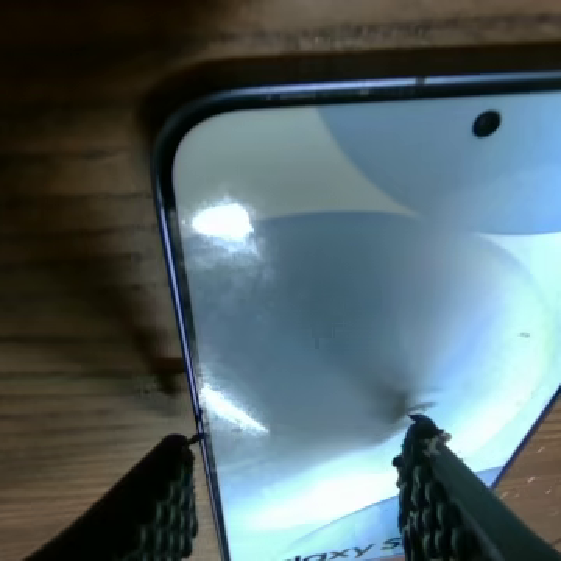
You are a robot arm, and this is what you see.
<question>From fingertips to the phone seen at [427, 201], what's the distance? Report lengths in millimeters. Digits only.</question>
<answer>56</answer>
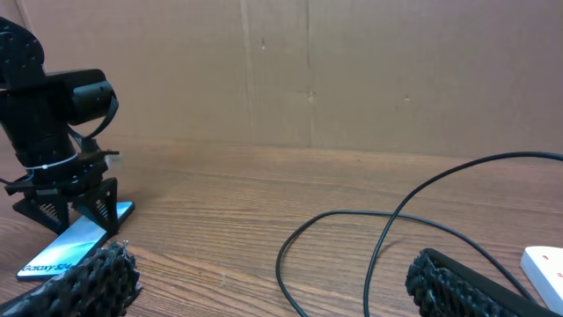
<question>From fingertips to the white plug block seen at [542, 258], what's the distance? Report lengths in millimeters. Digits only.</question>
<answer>335</answer>
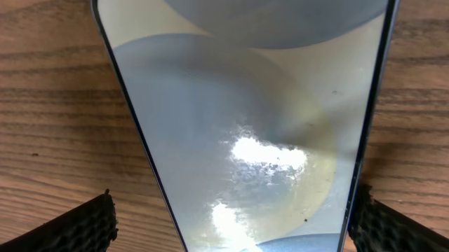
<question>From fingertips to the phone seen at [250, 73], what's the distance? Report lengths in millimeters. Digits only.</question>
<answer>56</answer>
